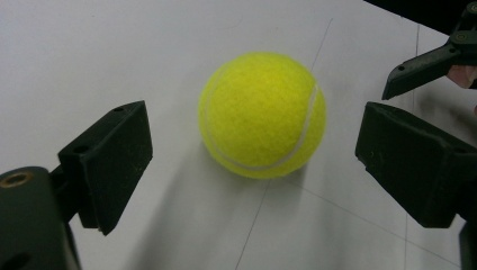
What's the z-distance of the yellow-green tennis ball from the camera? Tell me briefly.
Around 4.0 inches.
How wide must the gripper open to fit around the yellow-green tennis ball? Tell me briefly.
2.4 inches or so.
